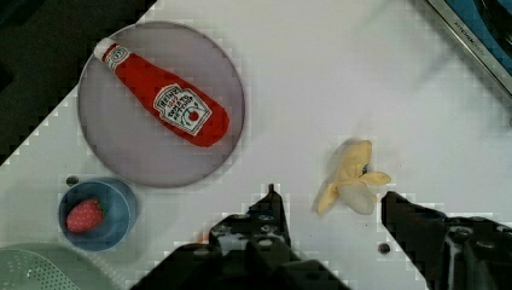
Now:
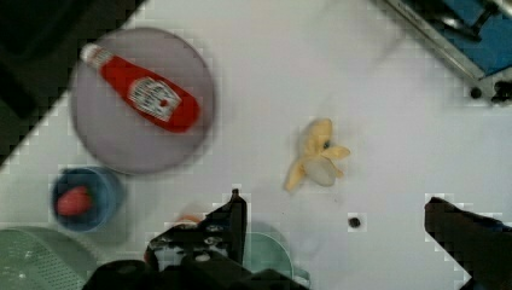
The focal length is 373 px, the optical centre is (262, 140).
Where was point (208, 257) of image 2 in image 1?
on the gripper
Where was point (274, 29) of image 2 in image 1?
out of view
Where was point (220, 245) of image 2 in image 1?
on the gripper
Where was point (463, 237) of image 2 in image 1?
on the gripper
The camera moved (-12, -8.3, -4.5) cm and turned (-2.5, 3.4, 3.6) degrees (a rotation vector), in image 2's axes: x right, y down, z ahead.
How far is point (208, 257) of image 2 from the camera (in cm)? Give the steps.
In image 1: it moves with the camera, so can't triangulate
Estimated depth ≈ 10.1 cm
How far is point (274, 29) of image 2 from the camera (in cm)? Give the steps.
In image 1: out of view, so can't triangulate
Estimated depth ≈ 61.1 cm
